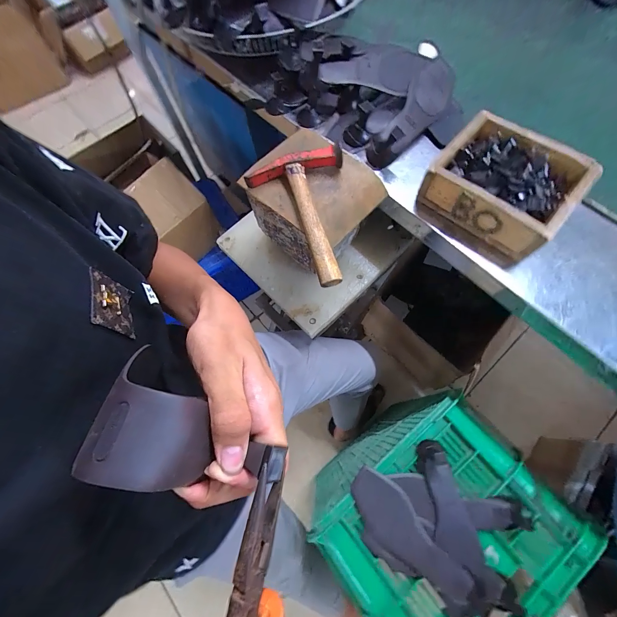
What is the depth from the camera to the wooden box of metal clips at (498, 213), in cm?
43.1
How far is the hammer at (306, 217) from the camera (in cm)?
39.7
